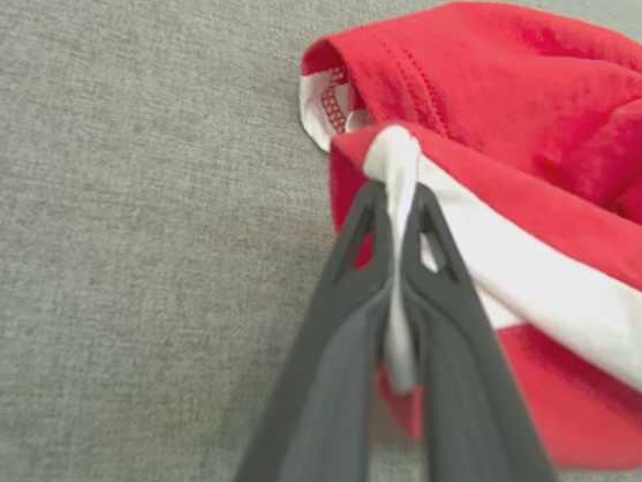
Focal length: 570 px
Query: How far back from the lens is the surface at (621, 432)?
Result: 14.0 cm.
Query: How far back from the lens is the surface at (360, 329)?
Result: 7.3 cm.
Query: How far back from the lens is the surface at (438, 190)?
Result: 10.2 cm.
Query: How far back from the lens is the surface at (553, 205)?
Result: 12.0 cm.
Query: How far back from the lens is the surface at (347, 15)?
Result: 19.6 cm.
